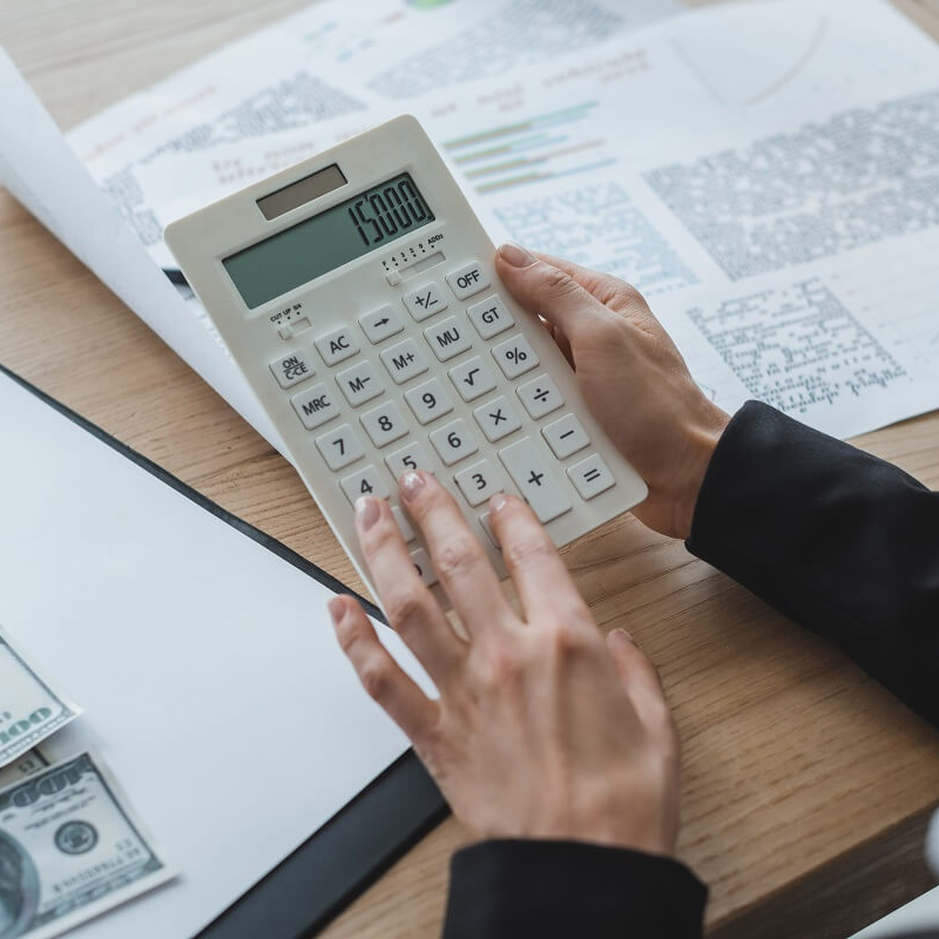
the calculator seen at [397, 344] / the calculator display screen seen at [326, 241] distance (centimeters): 5
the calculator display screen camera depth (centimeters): 61
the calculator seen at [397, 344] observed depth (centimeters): 60
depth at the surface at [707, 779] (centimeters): 57
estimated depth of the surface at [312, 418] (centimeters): 59
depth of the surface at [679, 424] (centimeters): 63
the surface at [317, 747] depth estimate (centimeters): 57
